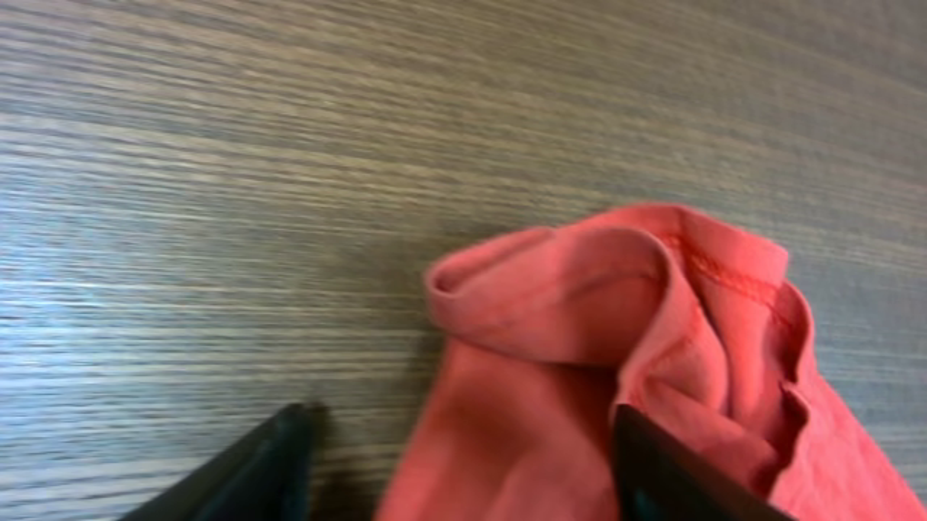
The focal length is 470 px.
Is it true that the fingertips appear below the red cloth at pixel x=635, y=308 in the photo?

Yes.

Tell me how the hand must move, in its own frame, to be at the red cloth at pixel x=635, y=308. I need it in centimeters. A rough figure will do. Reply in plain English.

4 centimeters right, 1 centimeter up and 3 centimeters forward, relative to the hand.

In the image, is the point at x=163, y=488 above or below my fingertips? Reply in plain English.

The point at x=163, y=488 appears below the fingertips in the image.

